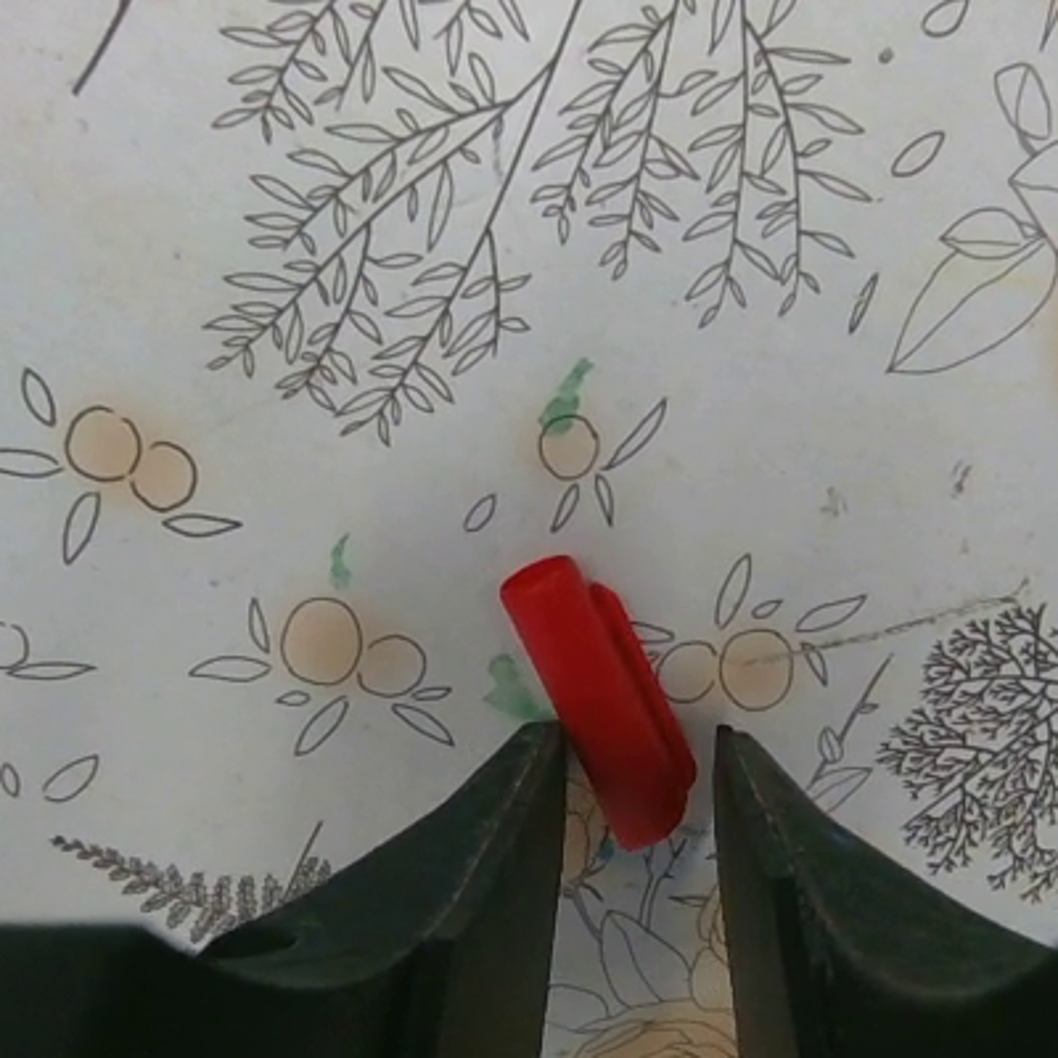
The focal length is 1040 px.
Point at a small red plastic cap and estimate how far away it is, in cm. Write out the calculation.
Pixel: (572, 620)
Opposite edges: (561, 719), (652, 676)
Size in the image = sqrt((652 - 561)**2 + (719 - 676)**2) = 101 px
True size ~ 1.4 cm
Distance = focal length * true size / size in the image = 1040 * 1.4 / 101 = 14.4 cm
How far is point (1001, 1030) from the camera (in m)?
0.04
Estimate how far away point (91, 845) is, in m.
0.15
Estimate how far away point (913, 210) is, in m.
0.13
